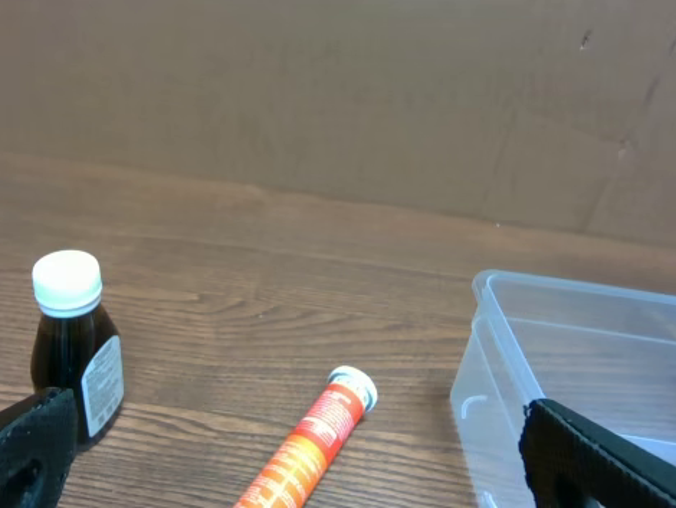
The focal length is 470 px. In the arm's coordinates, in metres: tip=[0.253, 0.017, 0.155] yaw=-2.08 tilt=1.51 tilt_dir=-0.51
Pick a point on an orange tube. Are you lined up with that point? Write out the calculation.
Orange tube: at (285, 484)
Spot straight below the gripper: below the image
Gap right in the image: about 0.015 m
Gap up in the image: about 0.075 m
Image right, in the arm's axes = (cos(yaw), sin(yaw)) = (cos(-2.08), sin(-2.08)) = (-0.487, -0.873)
Image up, in the arm's axes = (-sin(yaw), cos(yaw)) = (0.873, -0.487)
Move = gap right * image right + gap up * image up = 0.015 * (-0.487, -0.873) + 0.075 * (0.873, -0.487) = (0.058, -0.050) m
New position = tip + move = (0.253, 0.017) + (0.058, -0.050) = (0.311, -0.033) m
Distance to move = sqrt(0.058^2 + (-0.050)^2) = 0.077 m
Lined up (within 0.02 m)? 0.077 >= 0.02, so no
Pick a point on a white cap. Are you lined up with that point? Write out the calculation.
White cap: at (68, 272)
Spot straight below the gripper: below the image
Gap right in the image: about -0.099 m
Gap up in the image: about 0.115 m
Image right, in the arm's axes = (cos(yaw), sin(yaw)) = (cos(-2.08), sin(-2.08)) = (-0.487, -0.873)
Image up, in the arm's axes = (-sin(yaw), cos(yaw)) = (0.873, -0.487)
Move = gap right * image right + gap up * image up = -0.099 * (-0.487, -0.873) + 0.115 * (0.873, -0.487) = (0.149, 0.030) m
New position = tip + move = (0.253, 0.017) + (0.149, 0.030) = (0.402, 0.047) m
Distance to move = sqrt(0.149^2 + 0.030^2) = 0.152 m
Lined up (within 0.02 m)? 0.152 >= 0.02, so no
